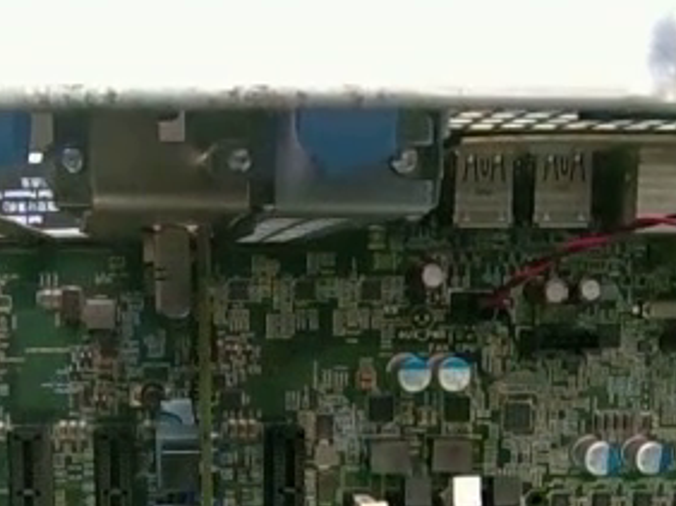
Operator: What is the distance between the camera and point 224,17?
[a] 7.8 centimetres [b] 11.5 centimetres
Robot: a
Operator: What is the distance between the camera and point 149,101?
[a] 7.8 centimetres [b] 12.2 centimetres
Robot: a
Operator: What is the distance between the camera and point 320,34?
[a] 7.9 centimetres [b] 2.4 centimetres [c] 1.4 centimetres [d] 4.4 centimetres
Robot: a
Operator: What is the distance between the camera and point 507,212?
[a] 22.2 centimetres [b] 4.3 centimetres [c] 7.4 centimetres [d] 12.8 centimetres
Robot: a
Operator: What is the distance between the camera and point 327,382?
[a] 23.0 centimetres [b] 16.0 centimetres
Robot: a
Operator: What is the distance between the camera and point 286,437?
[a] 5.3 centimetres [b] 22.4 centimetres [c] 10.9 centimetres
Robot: b
